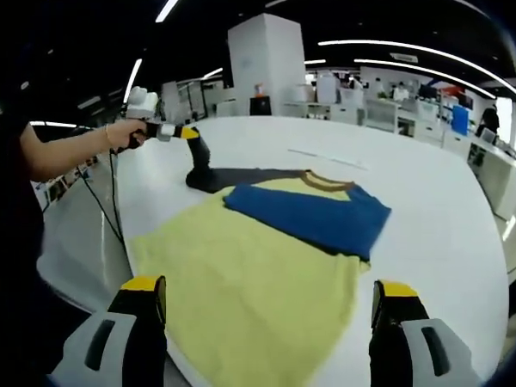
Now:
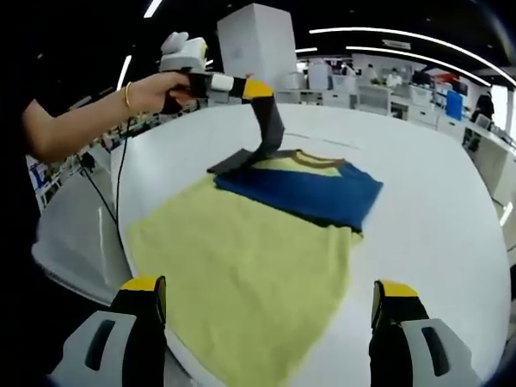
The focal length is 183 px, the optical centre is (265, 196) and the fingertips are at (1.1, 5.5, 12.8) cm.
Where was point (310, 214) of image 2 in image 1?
[319, 241]
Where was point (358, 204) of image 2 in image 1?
[366, 231]
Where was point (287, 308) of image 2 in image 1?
[294, 333]
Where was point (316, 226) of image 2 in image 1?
[324, 254]
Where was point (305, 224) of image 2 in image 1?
[314, 251]
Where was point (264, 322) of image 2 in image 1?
[269, 346]
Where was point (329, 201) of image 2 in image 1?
[339, 228]
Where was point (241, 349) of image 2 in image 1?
[247, 370]
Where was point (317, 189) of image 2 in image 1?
[327, 214]
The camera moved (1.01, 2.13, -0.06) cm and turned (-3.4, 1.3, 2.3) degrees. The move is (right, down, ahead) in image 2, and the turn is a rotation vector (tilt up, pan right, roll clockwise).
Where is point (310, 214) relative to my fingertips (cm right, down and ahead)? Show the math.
Match in image 1: (319, 241)
Lens distortion: too large to triangulate
Depth by eye ≈ 26.4 cm
Right of the camera = (x − centre x) × depth ÷ focal length = (310 − 265) × 26.4 ÷ 183 = 6.5 cm
Down from the camera = (y − centre y) × depth ÷ focal length = (214 − 196) × 26.4 ÷ 183 = 2.6 cm
Offset = (right, down, depth) − fingertips = (6.5, 2.6, 26.4) − (1.1, 5.5, 12.8) = (5.4, -2.9, 13.6) cm
Between the fingers? no
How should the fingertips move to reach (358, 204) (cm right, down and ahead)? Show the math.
Match in image 1: (366, 231)
Lens distortion: too large to triangulate
Depth by eye ≈ 26.1 cm
Right of the camera ≈ 14.5 cm
Down from the camera ≈ 1.2 cm
Offset = (right, down, depth) − fingertips = (14.5, 1.2, 26.1) − (1.1, 5.5, 12.8) = (13.4, -4.3, 13.3) cm
Between the fingers? no
